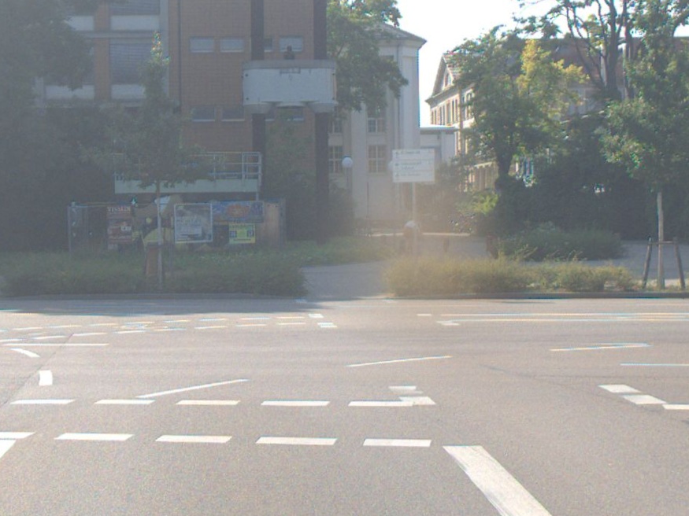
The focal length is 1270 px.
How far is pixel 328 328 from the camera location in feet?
65.1

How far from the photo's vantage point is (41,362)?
14422 mm

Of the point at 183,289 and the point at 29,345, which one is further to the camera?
the point at 183,289

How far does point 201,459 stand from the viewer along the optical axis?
787cm

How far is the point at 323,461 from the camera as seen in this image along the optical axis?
7851 millimetres

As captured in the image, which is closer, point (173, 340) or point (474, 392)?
point (474, 392)

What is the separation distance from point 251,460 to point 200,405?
253 cm

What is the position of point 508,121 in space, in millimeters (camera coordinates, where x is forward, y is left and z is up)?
(66671, -8524, 6813)

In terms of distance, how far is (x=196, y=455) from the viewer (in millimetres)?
7951

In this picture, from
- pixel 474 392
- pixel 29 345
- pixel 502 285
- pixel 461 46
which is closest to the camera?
pixel 474 392

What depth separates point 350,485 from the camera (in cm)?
721

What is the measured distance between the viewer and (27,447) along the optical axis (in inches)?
326

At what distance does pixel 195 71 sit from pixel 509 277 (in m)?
41.9

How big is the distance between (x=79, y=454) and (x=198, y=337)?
1030cm

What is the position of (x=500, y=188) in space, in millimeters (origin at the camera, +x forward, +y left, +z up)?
(68369, -8323, 3560)

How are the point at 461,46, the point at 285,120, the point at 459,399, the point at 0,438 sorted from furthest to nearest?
the point at 461,46 → the point at 285,120 → the point at 459,399 → the point at 0,438

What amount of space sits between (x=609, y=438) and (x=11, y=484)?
387 cm

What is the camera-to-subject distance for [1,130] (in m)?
52.1

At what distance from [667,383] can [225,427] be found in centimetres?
430

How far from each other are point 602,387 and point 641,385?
0.42m

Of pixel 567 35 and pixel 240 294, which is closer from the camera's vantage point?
pixel 240 294

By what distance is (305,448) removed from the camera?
825cm

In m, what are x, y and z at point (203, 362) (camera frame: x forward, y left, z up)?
(14.16, 1.57, -1.10)
